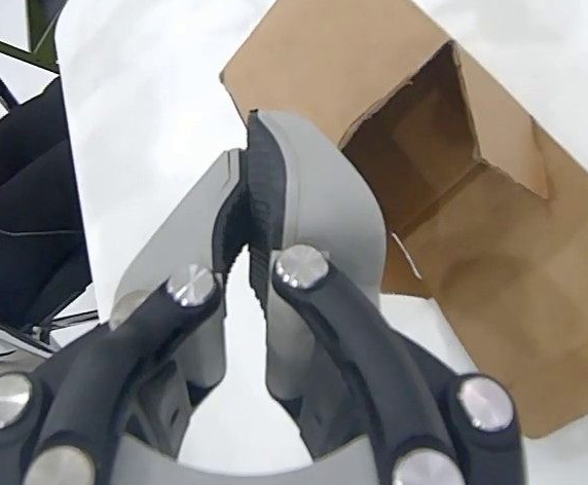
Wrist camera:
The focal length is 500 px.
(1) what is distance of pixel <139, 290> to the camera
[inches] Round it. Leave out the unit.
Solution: 4
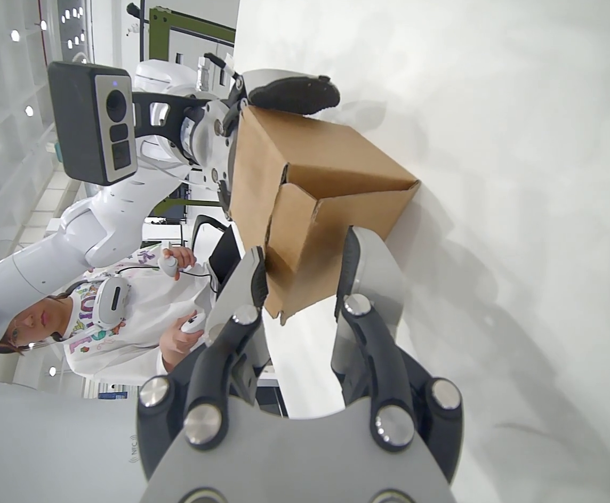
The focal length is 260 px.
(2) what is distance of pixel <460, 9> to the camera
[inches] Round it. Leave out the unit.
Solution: 4
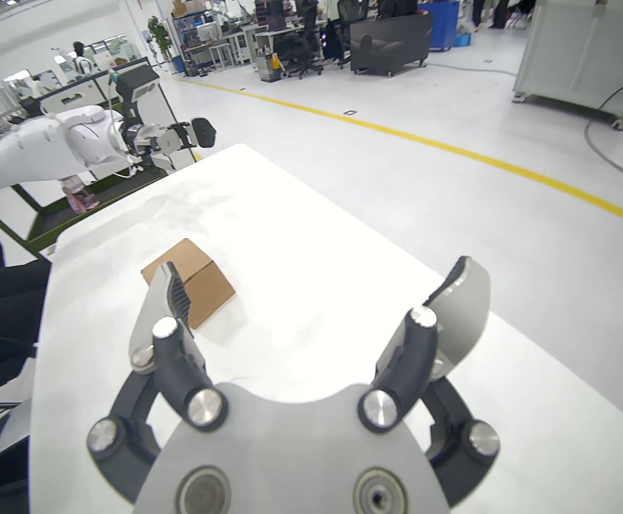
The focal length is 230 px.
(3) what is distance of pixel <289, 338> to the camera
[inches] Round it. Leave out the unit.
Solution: 12
